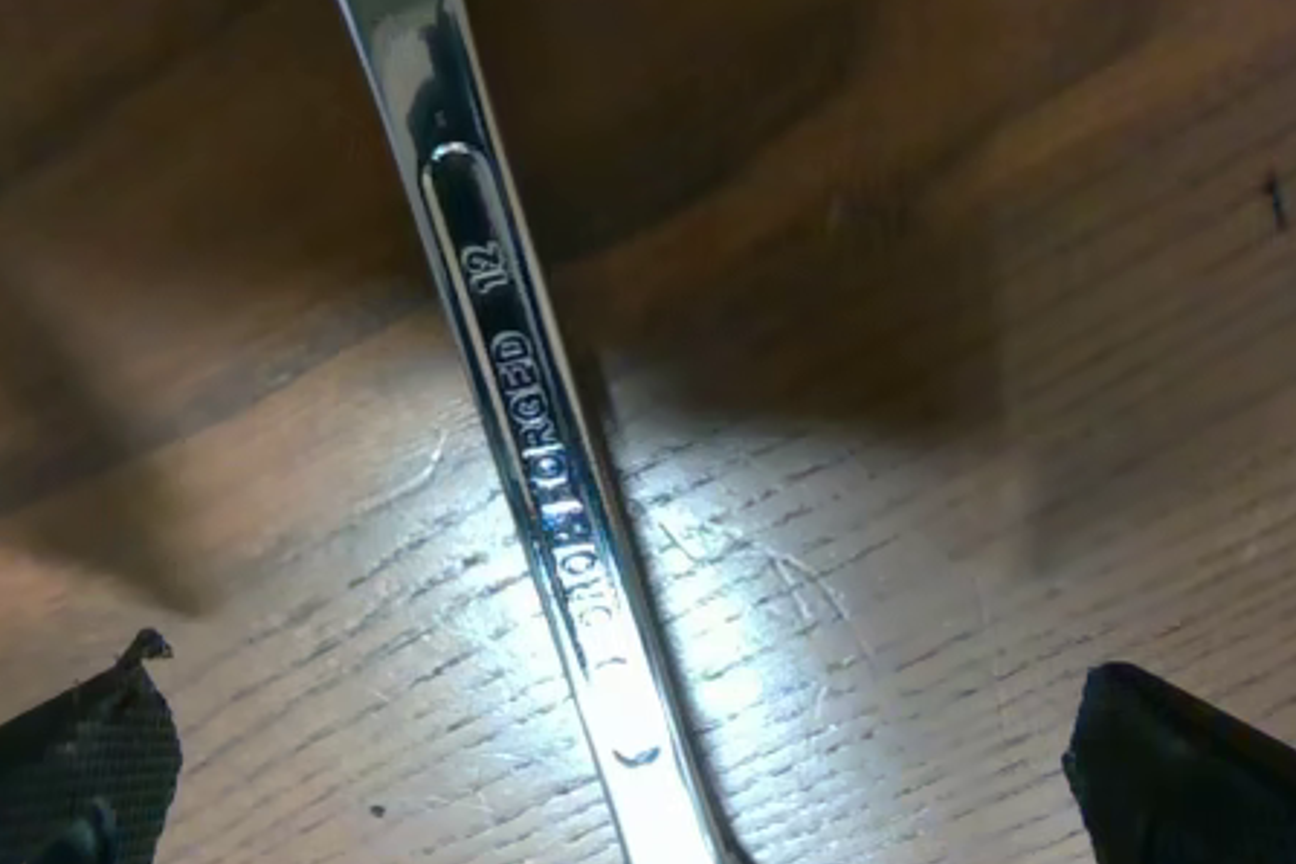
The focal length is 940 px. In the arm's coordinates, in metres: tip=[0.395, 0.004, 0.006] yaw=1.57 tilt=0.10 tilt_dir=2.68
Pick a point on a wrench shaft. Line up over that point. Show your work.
Wrench shaft: pixel (532, 462)
Going straight down, the gripper lands at: (608, 663)
Gap right in the image ≈ -0.008 m
Gap up in the image ≈ 0.025 m
Image right, in the arm's axes = (cos(yaw), sin(yaw)) = (cos(1.57), sin(1.57)) = (0.001, 1.000)
Image up, in the arm's axes = (-sin(yaw), cos(yaw)) = (-1.000, 0.001)
Move = gap right * image right + gap up * image up = -0.008 * (0.001, 1.000) + 0.025 * (-1.000, 0.001) = (-0.025, -0.008) m
Target = tip + move = (0.395, 0.004) + (-0.025, -0.008) = (0.370, -0.004) m
Distance to move = sqrt((-0.025)^2 + (-0.008)^2) = 0.026 m
Lined up before the move (within 0.02 m)? 0.026 >= 0.02, so no
